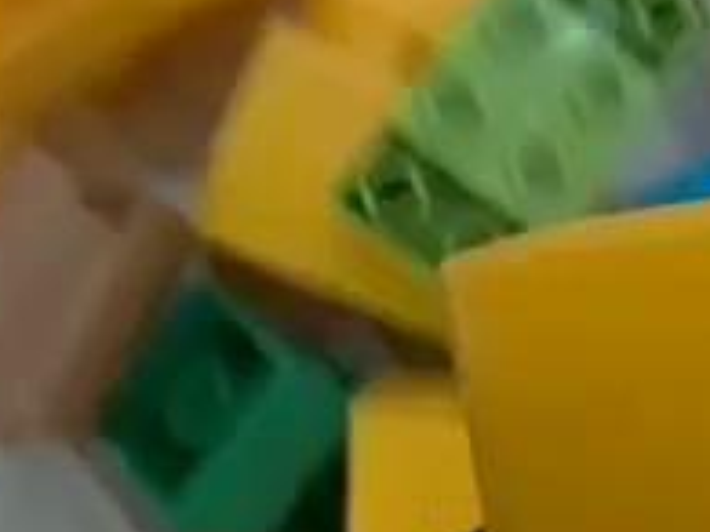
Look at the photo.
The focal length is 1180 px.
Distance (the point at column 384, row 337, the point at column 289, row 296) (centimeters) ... 1.7
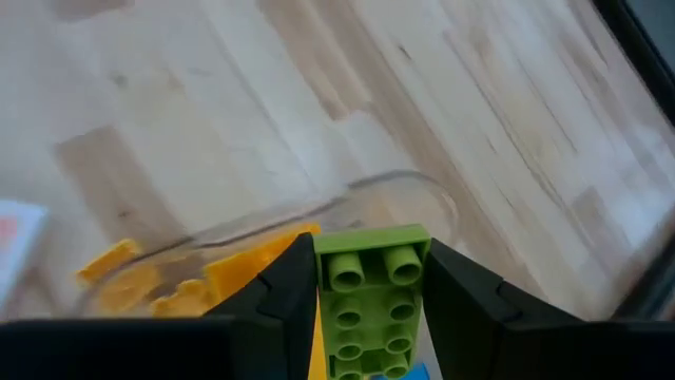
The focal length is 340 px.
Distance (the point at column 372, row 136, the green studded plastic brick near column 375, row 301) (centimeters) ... 20.8
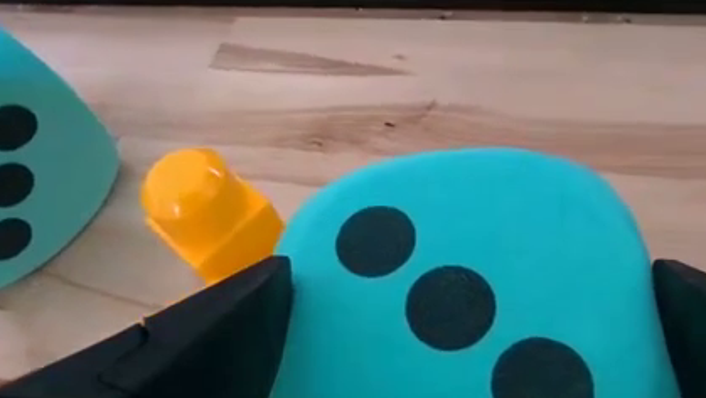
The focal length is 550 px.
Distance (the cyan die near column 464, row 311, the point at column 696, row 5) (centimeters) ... 22.5
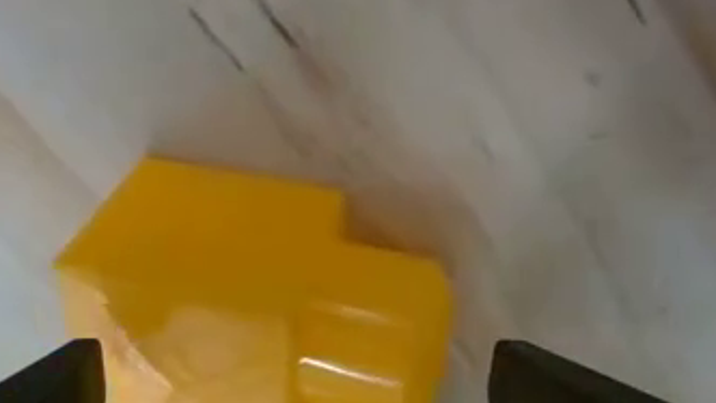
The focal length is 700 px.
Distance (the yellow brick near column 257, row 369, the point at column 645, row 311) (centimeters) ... 6.0
